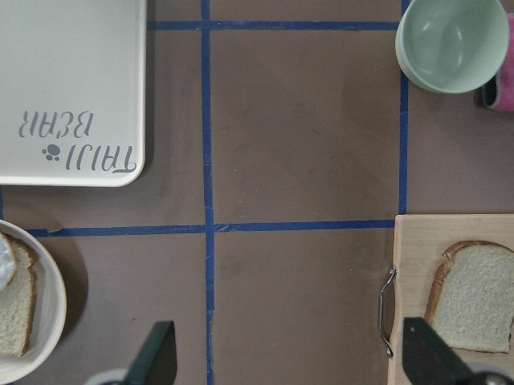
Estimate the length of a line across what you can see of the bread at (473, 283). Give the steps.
Real span ≈ 13.5 cm
Endpoints: (464, 348), (479, 241)
Span in pixels = √((479 − 464)² + (348 − 241)²) = 108 px
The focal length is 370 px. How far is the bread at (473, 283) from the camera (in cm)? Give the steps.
Distance = focal length × real span ÷ span in pixels = 370 × 13.5 ÷ 108 = 46.2 cm
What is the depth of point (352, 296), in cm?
46.3
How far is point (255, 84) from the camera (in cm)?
43.5
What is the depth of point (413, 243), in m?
0.447
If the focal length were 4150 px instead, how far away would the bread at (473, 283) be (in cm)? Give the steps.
Distance = focal length × real span ÷ span in pixels = 4150 × 13.5 ÷ 108 = 518.8 cm
